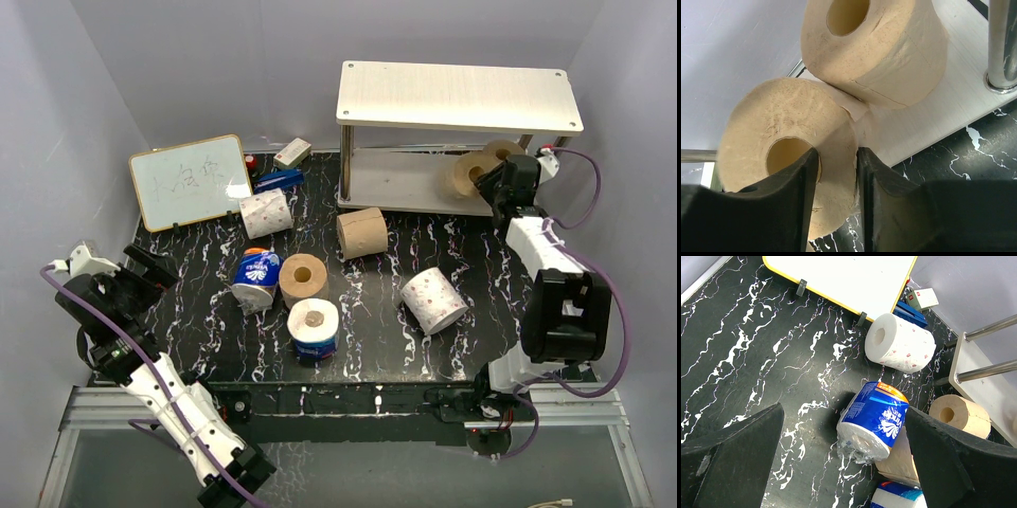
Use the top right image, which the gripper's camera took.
lateral gap from the gripper to the shiny shelf leg @ 1002,47	0.101 m to the right
fingers to the shiny shelf leg @ 1002,47 forward along the gripper's pointing direction	0.031 m
